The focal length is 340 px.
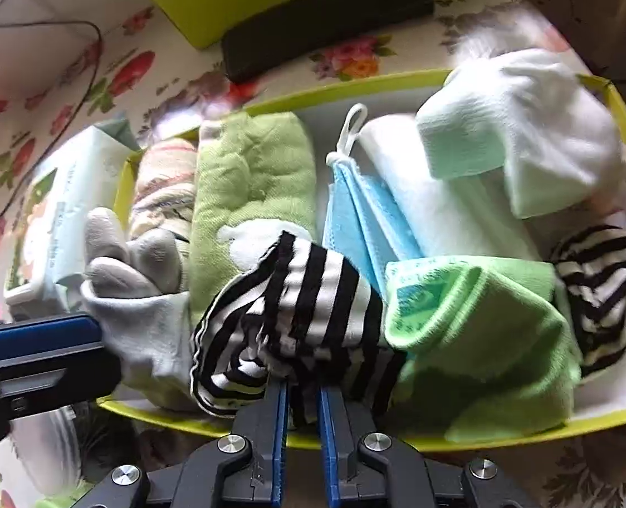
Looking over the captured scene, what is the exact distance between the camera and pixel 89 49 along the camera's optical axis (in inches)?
14.71

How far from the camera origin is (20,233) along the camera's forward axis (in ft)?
0.561

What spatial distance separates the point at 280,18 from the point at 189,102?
0.101m

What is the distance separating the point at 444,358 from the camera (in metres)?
0.090

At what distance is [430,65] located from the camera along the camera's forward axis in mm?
182

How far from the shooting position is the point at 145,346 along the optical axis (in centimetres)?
12.1

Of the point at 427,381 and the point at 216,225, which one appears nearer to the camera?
the point at 427,381

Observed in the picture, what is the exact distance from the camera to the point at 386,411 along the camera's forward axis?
11.3 cm

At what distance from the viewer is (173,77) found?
26.5 centimetres

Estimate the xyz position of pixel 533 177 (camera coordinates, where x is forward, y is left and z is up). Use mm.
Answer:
(84, -65, 24)

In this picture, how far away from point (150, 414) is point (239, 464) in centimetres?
10.4

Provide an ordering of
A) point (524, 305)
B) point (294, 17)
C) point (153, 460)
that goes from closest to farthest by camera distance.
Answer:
point (524, 305) → point (153, 460) → point (294, 17)

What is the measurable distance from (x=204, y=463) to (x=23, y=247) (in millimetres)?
196

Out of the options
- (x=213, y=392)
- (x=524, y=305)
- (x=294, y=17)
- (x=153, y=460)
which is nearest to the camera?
(x=524, y=305)

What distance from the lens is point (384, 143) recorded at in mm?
142

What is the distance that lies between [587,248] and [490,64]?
0.253 feet

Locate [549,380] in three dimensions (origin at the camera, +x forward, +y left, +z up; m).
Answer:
(0.082, -0.074, -0.037)

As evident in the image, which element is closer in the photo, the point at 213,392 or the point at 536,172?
the point at 536,172

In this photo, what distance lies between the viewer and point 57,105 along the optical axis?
1.215 feet

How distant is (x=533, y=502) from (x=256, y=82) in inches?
10.38

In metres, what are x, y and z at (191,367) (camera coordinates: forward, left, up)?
(0.124, 0.048, -0.044)

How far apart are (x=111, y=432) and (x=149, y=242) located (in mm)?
137

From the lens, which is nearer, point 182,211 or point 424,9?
point 182,211
